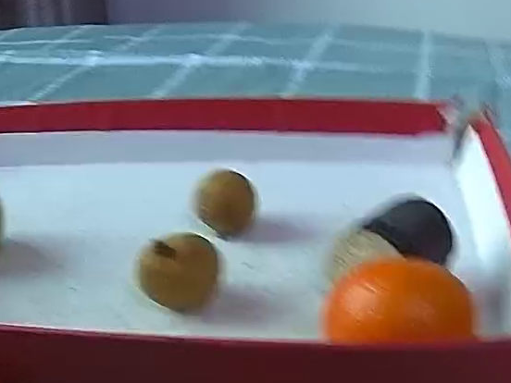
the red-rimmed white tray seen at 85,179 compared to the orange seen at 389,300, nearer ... orange
